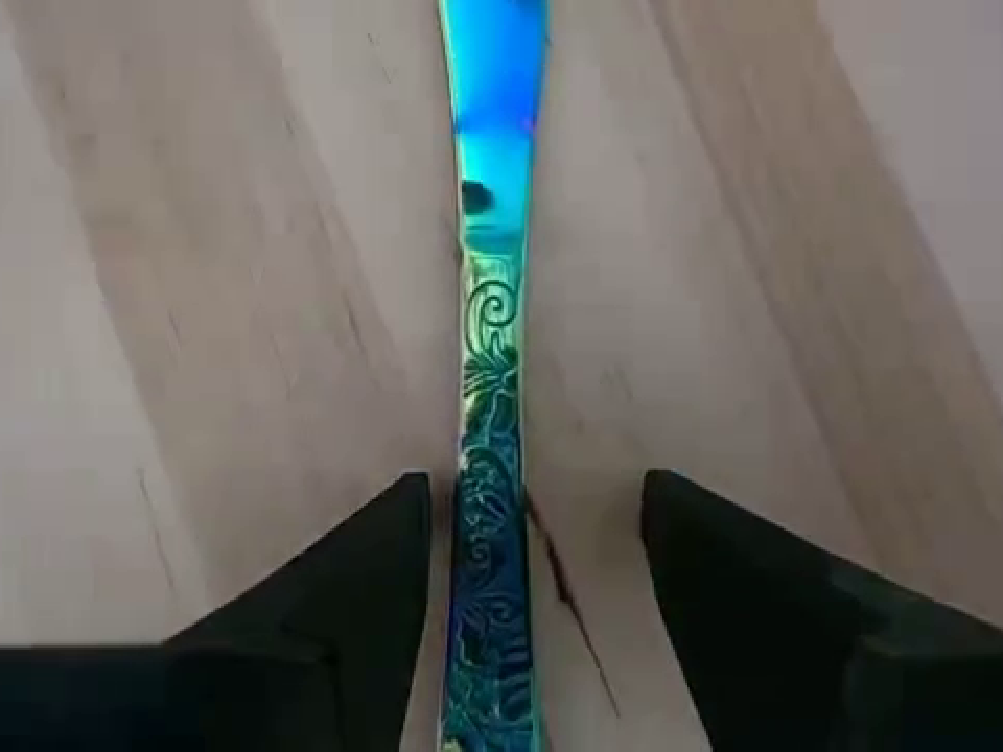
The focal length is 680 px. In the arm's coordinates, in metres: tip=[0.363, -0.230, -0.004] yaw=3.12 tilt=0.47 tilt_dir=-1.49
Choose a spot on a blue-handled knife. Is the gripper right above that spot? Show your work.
Blue-handled knife: at (492, 397)
Where the gripper would land: (536, 496)
Gap right in the picture ≈ -0.007 m
Gap up in the picture ≈ 0.016 m
Picture right, in the arm's axes = (cos(yaw), sin(yaw)) = (cos(3.12), sin(3.12)) = (-1.000, 0.022)
Picture up, in the arm's axes = (-sin(yaw), cos(yaw)) = (-0.022, -1.000)
Move = gap right × picture right + gap up × picture up = -0.007 × (-1.000, 0.022) + 0.016 × (-0.022, -1.000) = (0.007, -0.016) m
Goal = tip + move = (0.363, -0.230) + (0.007, -0.016) = (0.370, -0.246) m
Distance to move = √(0.007² + (-0.016)²) = 0.017 m
Lined up (within 0.02 m)? 0.017 < 0.02, so yes
